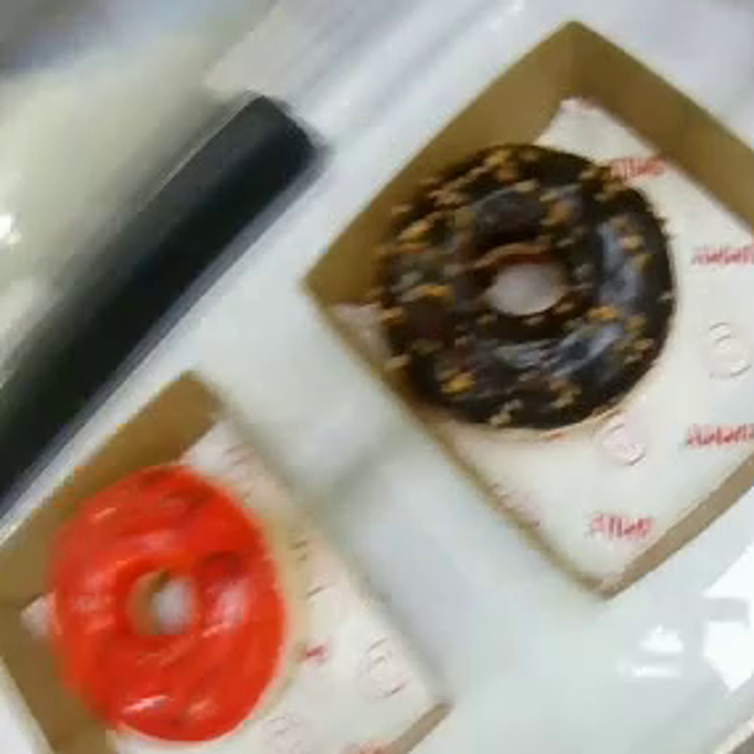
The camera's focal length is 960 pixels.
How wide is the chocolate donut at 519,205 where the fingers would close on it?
Best guess: 9.0 centimetres.
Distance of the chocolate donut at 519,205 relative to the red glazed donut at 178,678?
Somewhere around 18.4 centimetres.
